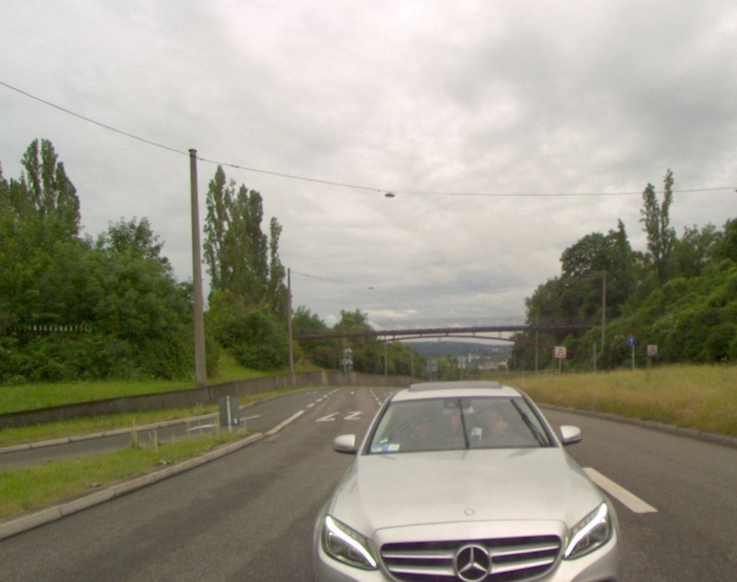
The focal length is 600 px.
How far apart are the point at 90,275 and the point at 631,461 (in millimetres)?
28197

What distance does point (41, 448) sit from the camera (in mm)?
19621

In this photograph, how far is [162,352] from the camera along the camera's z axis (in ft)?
108

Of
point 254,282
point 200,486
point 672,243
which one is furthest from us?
point 254,282

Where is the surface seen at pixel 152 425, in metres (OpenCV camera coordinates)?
(-7.46, 4.90, 22.55)

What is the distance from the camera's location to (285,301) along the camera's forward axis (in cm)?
7498

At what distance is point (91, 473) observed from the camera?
10.8 meters

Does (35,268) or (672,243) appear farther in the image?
(672,243)

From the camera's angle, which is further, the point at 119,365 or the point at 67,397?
the point at 119,365

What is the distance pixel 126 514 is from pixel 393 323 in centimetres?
7258

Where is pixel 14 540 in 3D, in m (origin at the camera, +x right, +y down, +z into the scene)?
(-3.61, 2.64, 6.67)

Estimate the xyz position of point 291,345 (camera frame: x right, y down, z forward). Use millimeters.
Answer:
(-6518, 5197, 56491)

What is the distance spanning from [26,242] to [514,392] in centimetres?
2644

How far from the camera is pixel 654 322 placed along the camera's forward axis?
56.4m

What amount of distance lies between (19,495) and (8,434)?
13.6 meters

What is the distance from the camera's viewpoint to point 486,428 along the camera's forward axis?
526 centimetres

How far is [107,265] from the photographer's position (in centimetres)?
3385

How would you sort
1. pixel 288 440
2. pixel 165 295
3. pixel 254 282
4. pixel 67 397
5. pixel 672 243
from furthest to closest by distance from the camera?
pixel 254 282, pixel 672 243, pixel 165 295, pixel 67 397, pixel 288 440

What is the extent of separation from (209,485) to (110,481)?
53.8 inches

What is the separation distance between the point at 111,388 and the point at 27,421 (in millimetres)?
4563

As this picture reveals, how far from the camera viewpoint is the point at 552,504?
3.35 metres

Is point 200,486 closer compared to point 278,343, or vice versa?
point 200,486

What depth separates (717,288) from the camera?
5345 centimetres
